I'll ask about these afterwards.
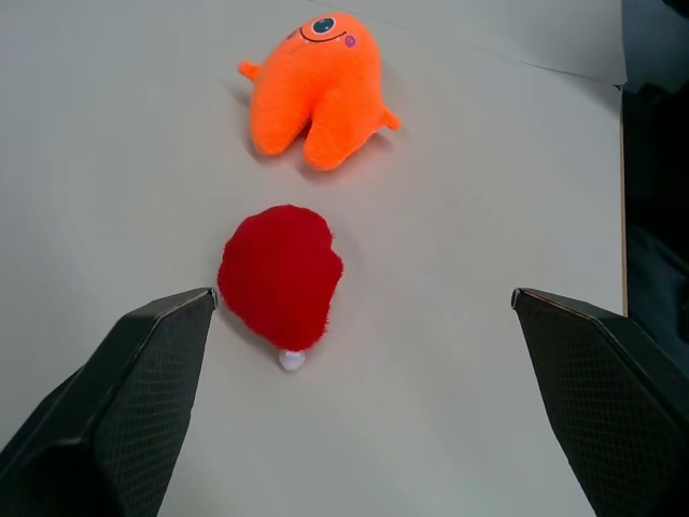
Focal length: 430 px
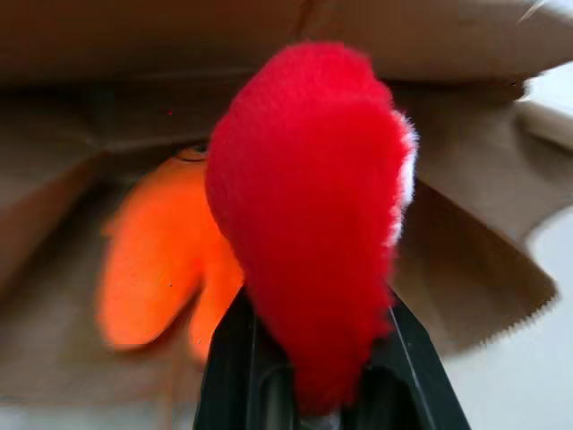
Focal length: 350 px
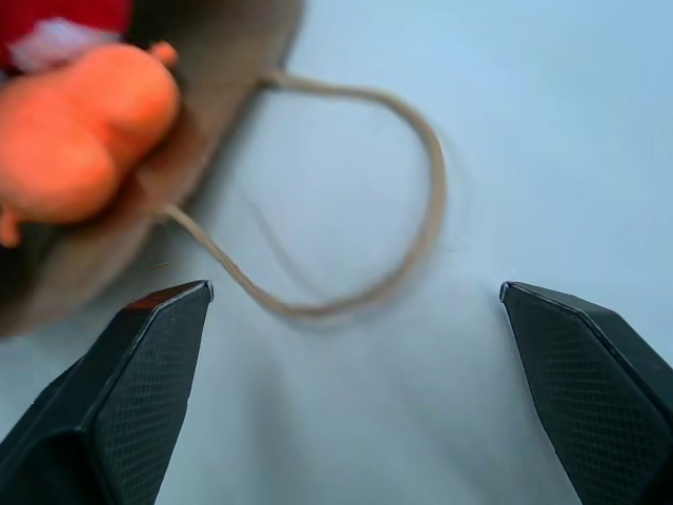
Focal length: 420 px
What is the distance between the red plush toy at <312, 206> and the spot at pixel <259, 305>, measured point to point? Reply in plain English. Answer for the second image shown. About 2.0 cm apart.
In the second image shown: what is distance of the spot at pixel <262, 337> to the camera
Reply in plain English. The camera is 6.1 cm from the spot at pixel <262, 337>.
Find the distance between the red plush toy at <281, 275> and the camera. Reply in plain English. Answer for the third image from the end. Around 21.2 cm.
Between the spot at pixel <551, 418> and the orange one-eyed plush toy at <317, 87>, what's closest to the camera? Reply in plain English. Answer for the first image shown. The spot at pixel <551, 418>, it seems.
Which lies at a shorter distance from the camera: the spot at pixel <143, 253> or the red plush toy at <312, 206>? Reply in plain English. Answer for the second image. It looks like the red plush toy at <312, 206> is nearer.
